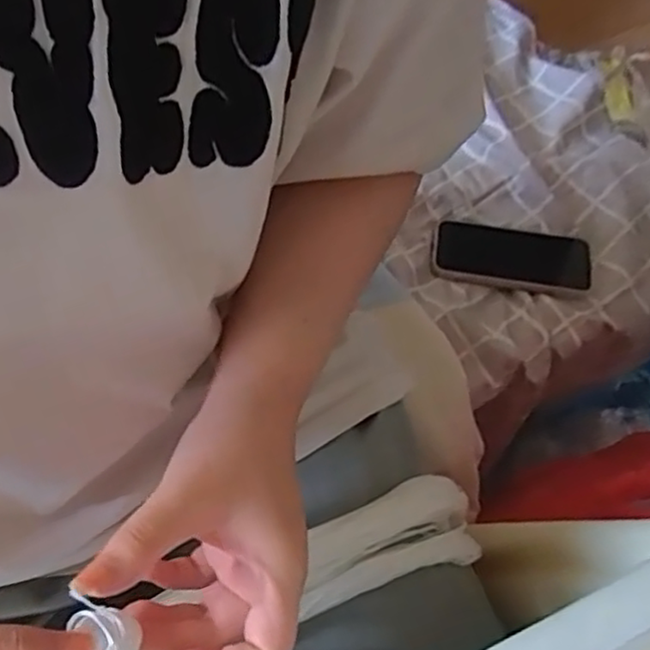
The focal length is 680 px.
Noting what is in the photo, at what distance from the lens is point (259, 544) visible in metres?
0.266

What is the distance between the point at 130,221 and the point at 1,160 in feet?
0.156

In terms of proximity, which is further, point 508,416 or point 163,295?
point 508,416

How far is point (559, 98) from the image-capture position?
0.866 m

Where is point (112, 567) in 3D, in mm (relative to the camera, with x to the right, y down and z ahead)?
(-80, 92, 236)

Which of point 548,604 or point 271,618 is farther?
point 548,604

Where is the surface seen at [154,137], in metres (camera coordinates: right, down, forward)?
(-0.060, -0.061, 0.237)

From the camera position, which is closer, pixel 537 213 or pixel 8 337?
pixel 8 337

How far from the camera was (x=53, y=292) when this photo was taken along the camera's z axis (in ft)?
0.824

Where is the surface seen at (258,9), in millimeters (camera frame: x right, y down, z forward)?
(-23, -94, 228)

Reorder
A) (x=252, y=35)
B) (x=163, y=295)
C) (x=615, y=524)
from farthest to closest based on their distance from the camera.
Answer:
(x=615, y=524) > (x=163, y=295) > (x=252, y=35)

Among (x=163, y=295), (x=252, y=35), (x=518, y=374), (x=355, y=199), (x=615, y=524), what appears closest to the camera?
(x=252, y=35)

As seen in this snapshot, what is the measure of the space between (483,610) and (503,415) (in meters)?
0.280

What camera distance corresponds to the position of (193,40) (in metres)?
0.227

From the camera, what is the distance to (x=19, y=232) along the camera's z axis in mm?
235

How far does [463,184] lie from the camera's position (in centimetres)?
77.0

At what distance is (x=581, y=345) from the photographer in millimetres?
704

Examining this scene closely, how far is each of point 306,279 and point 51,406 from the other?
0.133 m

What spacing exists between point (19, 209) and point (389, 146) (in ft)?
0.632

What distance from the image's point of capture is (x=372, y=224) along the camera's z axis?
0.367 meters

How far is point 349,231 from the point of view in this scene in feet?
1.165

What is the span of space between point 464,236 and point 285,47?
52.8 centimetres

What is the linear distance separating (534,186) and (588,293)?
0.126 m
